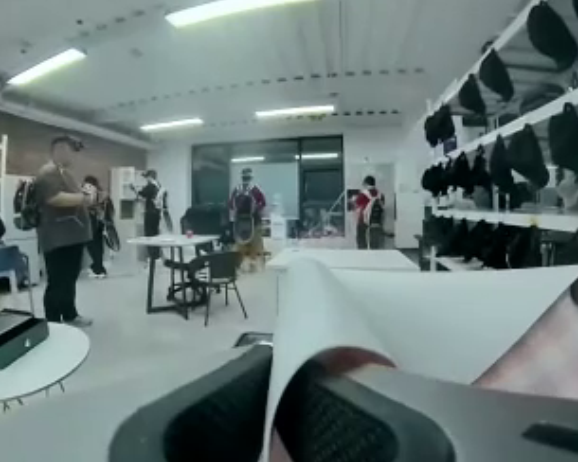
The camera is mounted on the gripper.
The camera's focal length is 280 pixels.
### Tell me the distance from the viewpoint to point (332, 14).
Depth: 222 centimeters.

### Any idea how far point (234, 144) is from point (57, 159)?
Approximately 302 centimeters.

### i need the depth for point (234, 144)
That's 452 centimeters.

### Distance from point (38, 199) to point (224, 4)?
The distance is about 197 centimeters.

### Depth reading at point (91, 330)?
The depth is 209 centimeters.

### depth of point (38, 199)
Roughly 166 centimeters from the viewpoint.

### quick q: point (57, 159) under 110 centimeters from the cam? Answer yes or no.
No

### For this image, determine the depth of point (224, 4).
157 centimeters, roughly.

